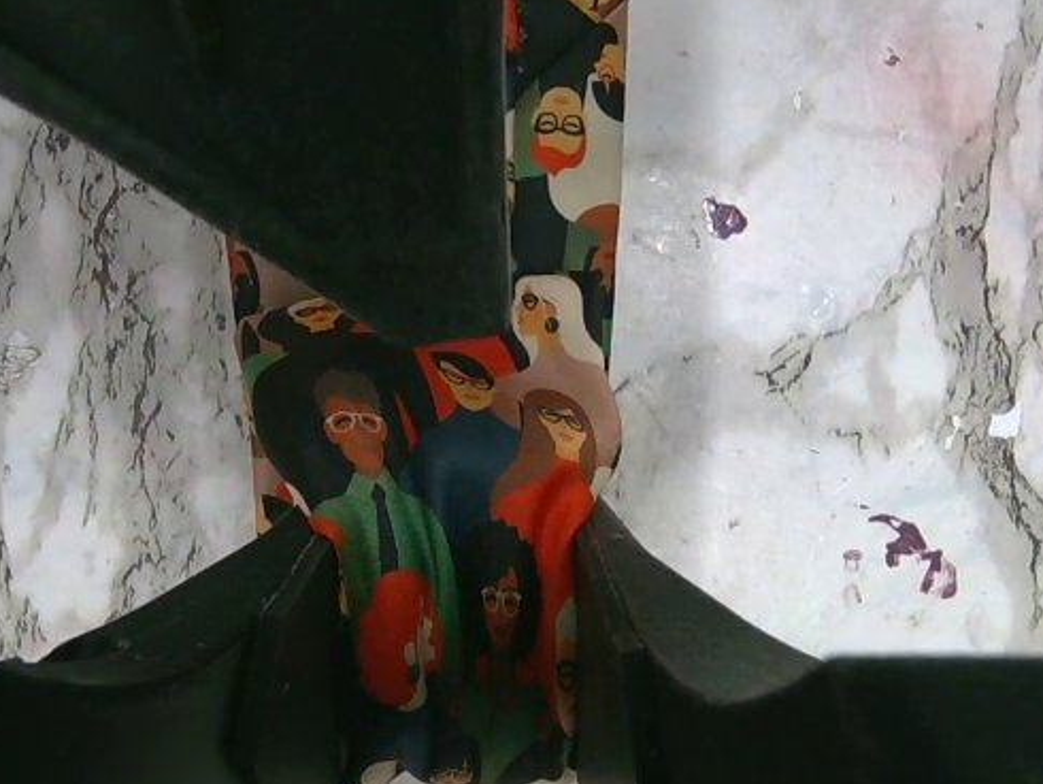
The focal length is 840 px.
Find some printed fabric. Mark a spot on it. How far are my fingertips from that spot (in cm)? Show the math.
Where the fingertips would meet: pixel (466, 505), depth ≈ 14.9 cm
Printed fabric: pixel (450, 465), depth ≈ 11.6 cm
Forward = object depth − fingertip depth = 11.6 − 14.9 = -3.3 cm
Right of the fingertips ≈ -0.1 cm
Down from the fingertips ≈ -1.0 cm
Total distance = √(forward² + right² + down²) = √((-3.3)² + (-0.1)² + (-1.0)²) = 3.4 cm
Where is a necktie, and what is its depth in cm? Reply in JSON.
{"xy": [390, 559], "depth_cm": 11.0}
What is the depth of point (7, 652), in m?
0.159
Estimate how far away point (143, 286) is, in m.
0.159
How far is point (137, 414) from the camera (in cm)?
16.0
